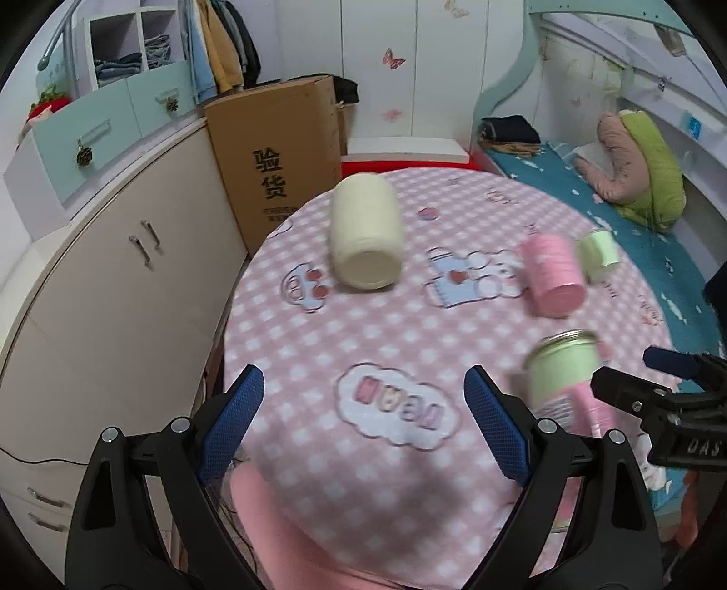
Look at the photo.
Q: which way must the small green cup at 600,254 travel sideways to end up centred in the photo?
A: left
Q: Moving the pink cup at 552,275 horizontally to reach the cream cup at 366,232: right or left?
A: left
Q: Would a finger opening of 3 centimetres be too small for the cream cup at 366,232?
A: Yes
